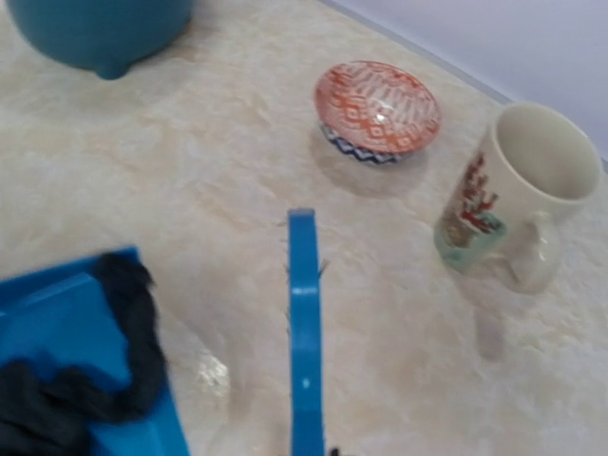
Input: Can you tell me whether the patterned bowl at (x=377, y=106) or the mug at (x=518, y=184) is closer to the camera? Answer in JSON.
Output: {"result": "mug"}
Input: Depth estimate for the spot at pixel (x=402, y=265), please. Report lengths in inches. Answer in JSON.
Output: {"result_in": 16.3}
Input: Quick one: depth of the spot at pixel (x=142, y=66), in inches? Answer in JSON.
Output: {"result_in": 19.4}
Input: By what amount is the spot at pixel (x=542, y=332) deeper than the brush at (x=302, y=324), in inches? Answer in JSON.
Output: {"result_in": 11.1}
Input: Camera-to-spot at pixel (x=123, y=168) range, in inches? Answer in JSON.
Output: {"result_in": 16.7}
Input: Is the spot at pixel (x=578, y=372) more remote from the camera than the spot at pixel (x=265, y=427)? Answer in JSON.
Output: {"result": true}
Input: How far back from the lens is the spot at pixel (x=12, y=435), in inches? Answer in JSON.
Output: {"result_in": 8.1}
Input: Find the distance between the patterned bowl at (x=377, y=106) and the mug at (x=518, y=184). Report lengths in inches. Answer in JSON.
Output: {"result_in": 8.3}
